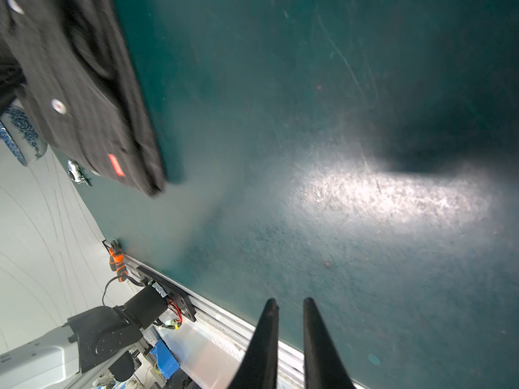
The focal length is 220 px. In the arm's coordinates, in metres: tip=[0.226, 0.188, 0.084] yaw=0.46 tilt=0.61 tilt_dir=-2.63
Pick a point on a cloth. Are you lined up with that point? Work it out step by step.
Cloth: pixel (58, 33)
Spot straight below the gripper: (343, 219)
Error right in the image ≈ -0.248 m
Error up in the image ≈ 0.106 m
Image right, in the arm's axes = (cos(yaw), sin(yaw)) = (cos(0.46), sin(0.46)) = (0.896, 0.444)
Image up, in the arm's axes = (-sin(yaw), cos(yaw)) = (-0.444, 0.896)
Move = error right · image right + error up · image up = -0.248 · (0.896, 0.444) + 0.106 · (-0.444, 0.896) = (-0.269, -0.015) m
Goal = tip + move = (0.226, 0.188) + (-0.269, -0.015) = (-0.043, 0.173) m
Length of the move = √((-0.269)² + (-0.015)²) = 0.269 m
Lined up (within 0.02 m)? 0.269 ≥ 0.02, so no
